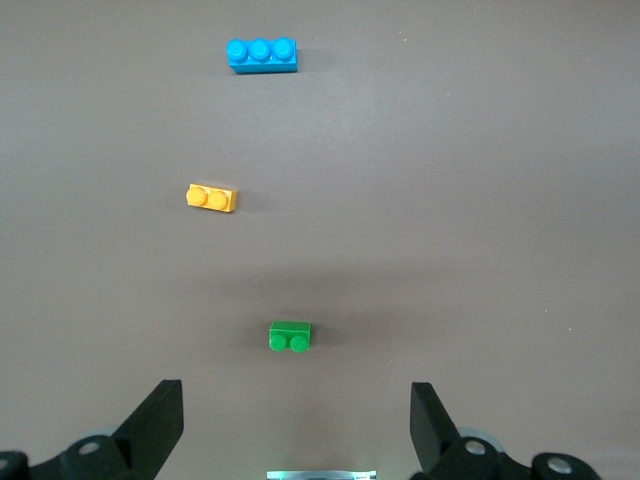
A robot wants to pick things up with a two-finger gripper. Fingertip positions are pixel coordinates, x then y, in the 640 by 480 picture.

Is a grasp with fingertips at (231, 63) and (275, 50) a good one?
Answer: No

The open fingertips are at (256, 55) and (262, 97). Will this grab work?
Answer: No

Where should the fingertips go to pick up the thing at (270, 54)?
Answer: [[263, 77], [265, 37]]

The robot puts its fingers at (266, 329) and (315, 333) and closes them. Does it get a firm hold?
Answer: Yes

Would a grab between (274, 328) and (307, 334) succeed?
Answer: No

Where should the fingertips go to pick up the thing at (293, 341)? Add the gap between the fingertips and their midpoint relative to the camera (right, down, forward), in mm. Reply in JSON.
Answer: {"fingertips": [[289, 351], [293, 317]], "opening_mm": 58, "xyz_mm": [-51, 144, 618]}

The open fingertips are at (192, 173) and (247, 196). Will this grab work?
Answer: No

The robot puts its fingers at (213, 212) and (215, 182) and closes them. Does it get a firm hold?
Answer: Yes

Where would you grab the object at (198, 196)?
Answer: [[211, 213], [216, 181]]

